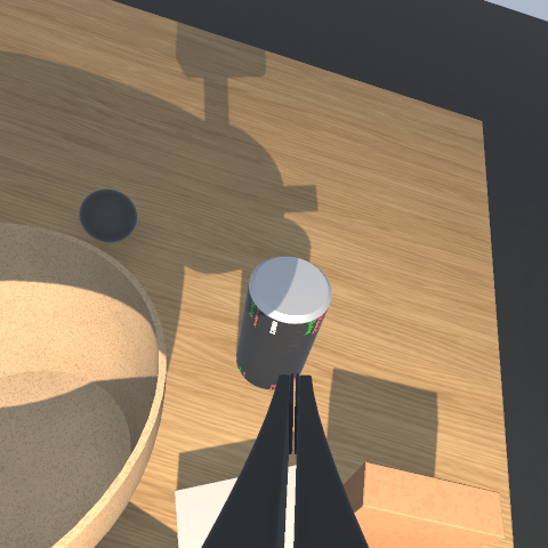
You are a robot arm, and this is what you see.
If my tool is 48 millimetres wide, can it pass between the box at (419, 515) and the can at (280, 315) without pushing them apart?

yep

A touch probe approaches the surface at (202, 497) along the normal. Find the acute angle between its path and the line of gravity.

about 0°

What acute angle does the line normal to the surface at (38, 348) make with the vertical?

about 74°

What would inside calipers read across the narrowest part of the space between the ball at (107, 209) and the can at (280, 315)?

about 167 millimetres

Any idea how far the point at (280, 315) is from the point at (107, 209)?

about 237 millimetres

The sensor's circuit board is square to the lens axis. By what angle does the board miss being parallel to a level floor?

about 40°

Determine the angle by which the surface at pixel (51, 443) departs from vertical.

about 90°

